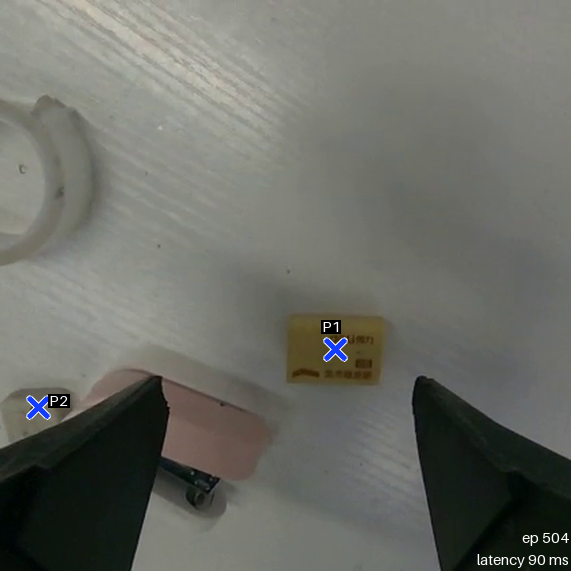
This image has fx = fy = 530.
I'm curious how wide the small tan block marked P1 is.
3.2 cm
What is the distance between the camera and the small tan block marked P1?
17.8 cm
